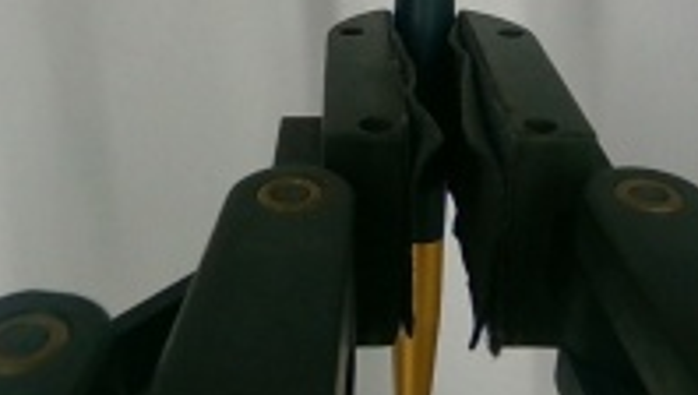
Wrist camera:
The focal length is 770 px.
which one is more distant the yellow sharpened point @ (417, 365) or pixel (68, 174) pixel (68, 174)
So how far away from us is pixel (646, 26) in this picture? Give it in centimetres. 15.7 centimetres
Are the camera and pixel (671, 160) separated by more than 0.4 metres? no
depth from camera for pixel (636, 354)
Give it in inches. 2.5 inches
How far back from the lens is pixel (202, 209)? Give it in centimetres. 17.4 centimetres
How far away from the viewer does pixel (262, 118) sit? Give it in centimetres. 16.8 centimetres
